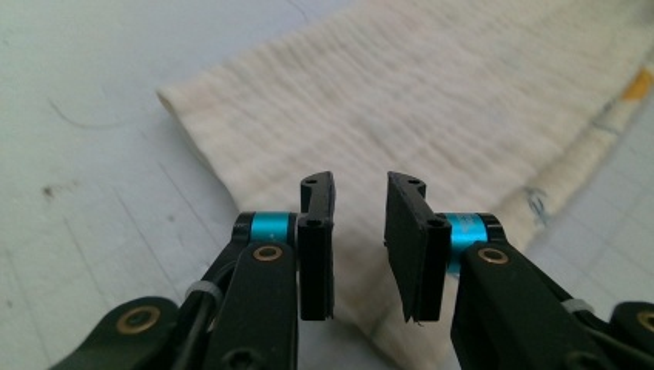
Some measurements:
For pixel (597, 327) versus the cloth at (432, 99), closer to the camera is pixel (597, 327).
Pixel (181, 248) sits 12.1 centimeters from the camera.
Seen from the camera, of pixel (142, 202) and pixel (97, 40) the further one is pixel (97, 40).
